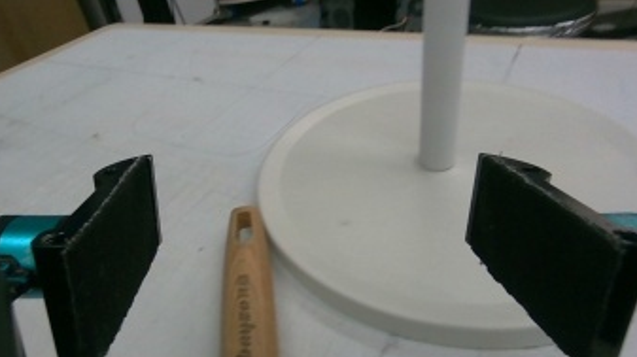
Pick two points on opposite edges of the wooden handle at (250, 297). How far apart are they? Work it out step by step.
True size: about 2.1 cm
Endpoints: (223, 297), (273, 297)
Size in the image = 273 - 223 = 50 px
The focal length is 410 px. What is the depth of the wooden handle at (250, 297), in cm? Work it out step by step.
Depth = focal length * true size / size in the image = 410 * 2.1 / 50 = 17.2 cm
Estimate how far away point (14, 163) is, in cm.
35.4
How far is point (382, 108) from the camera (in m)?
0.288
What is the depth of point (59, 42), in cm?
190.0
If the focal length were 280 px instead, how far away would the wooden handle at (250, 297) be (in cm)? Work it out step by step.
Depth = focal length * true size / size in the image = 280 * 2.1 / 50 = 11.8 cm
